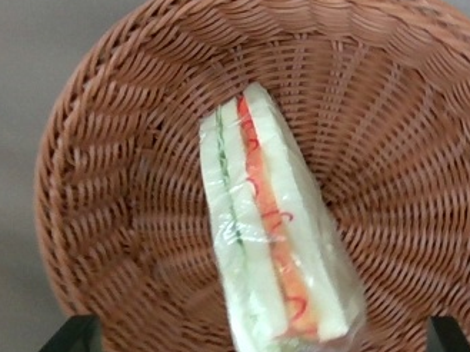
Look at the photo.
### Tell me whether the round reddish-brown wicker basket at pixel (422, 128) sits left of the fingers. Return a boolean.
false

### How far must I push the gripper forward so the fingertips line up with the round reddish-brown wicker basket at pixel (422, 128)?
170 mm

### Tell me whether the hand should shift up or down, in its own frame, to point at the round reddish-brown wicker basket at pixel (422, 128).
up

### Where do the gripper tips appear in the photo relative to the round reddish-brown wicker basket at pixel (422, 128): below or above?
below

